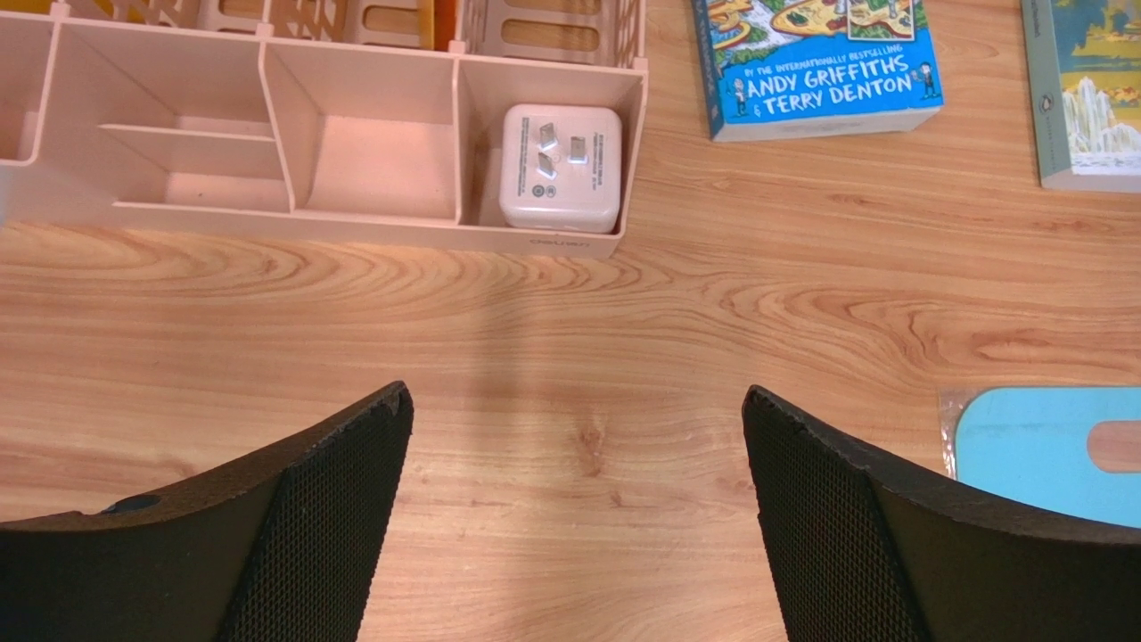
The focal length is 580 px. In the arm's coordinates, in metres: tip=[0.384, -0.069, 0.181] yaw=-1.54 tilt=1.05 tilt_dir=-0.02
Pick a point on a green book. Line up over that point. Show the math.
Green book: at (1083, 32)
Going straight down, the gripper lands at: (553, 415)
Error right in the image ≈ 0.321 m
Error up in the image ≈ 0.235 m
Image right, in the arm's axes = (cos(yaw), sin(yaw)) = (cos(-1.54), sin(-1.54)) = (0.031, -1.000)
Image up, in the arm's axes = (-sin(yaw), cos(yaw)) = (1.000, 0.031)
Move = error right · image right + error up · image up = 0.321 · (0.031, -1.000) + 0.235 · (1.000, 0.031) = (0.245, -0.314) m
Target = tip + move = (0.384, -0.069) + (0.245, -0.314) = (0.629, -0.383) m
Distance to move = √(0.245² + (-0.314)²) = 0.398 m
Lined up to begin with (within 0.02 m)? 0.398 ≥ 0.02, so no
